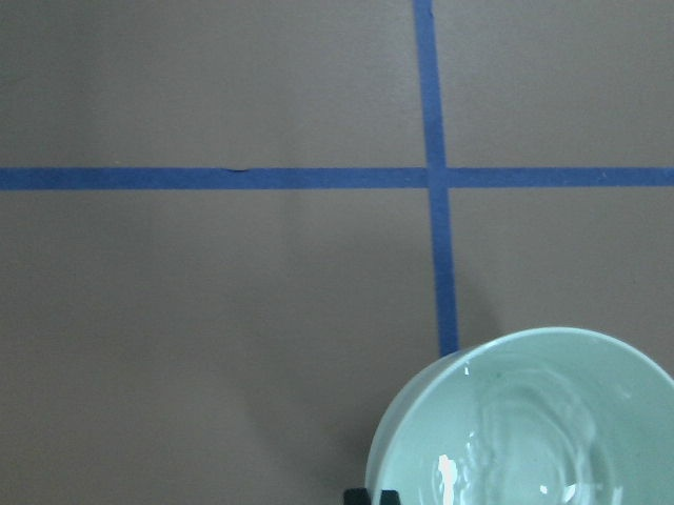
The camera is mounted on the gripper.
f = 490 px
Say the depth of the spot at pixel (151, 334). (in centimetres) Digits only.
21.7
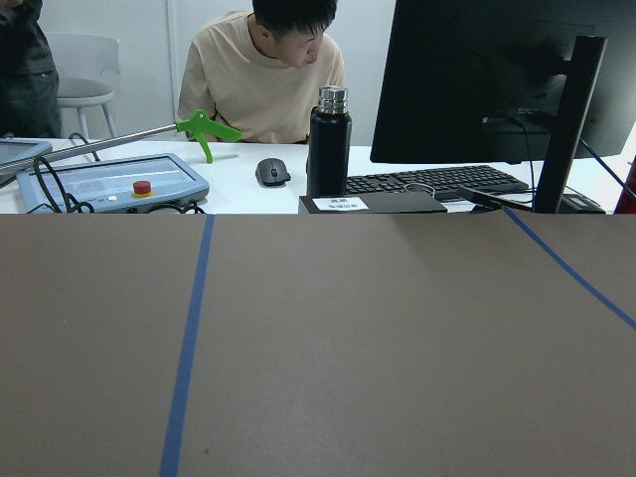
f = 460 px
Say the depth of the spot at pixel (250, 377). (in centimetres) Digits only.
33.6
